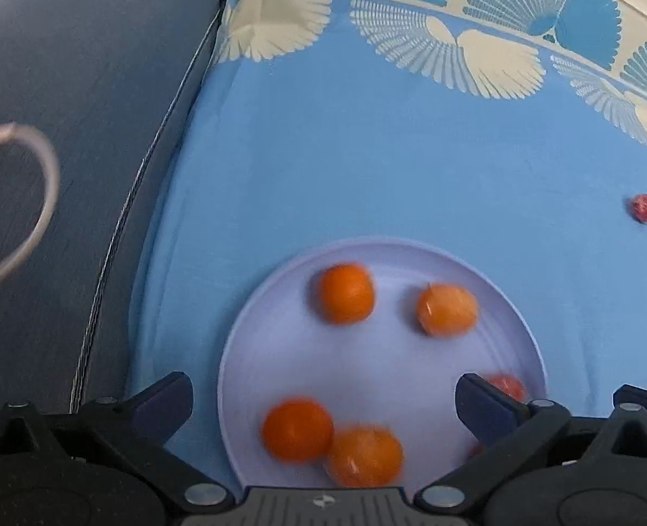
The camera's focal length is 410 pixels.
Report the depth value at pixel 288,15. 43.9cm
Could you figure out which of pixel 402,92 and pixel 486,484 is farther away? pixel 402,92
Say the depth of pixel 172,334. 22.8cm
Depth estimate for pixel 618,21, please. 41.1cm
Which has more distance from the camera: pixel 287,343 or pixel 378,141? pixel 378,141
